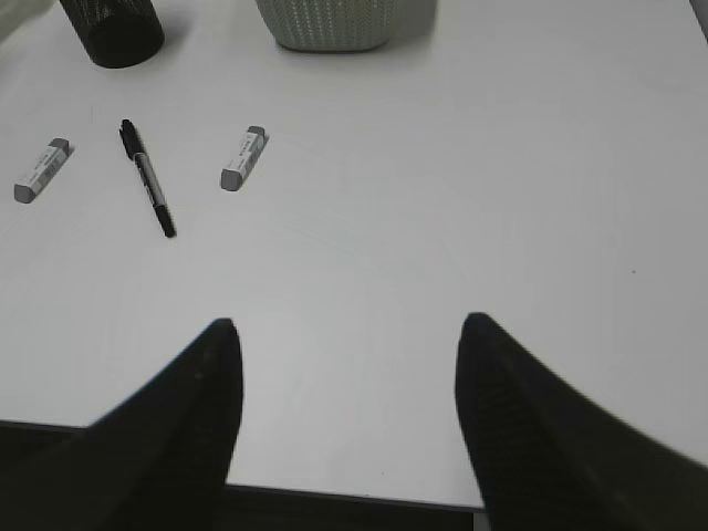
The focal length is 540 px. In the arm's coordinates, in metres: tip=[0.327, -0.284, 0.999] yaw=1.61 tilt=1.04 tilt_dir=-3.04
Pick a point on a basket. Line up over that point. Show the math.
Basket: pixel (325, 23)
Where the gripper would land: (387, 521)
Offset right in the image ≈ -0.031 m
Offset up in the image ≈ 0.397 m
Image right, in the arm's axes = (cos(yaw), sin(yaw)) = (cos(1.61), sin(1.61)) = (-0.039, 0.999)
Image up, in the arm's axes = (-sin(yaw), cos(yaw)) = (-0.999, -0.039)
Move = offset right × image right + offset up × image up = -0.031 × (-0.039, 0.999) + 0.397 × (-0.999, -0.039) = (-0.395, -0.046) m
Goal = tip + move = (0.327, -0.284) + (-0.395, -0.046) = (-0.068, -0.330) m
Distance to move = √((-0.395)² + (-0.046)²) = 0.398 m
Lined up to begin with (within 0.02 m)? 0.398 ≥ 0.02, so no
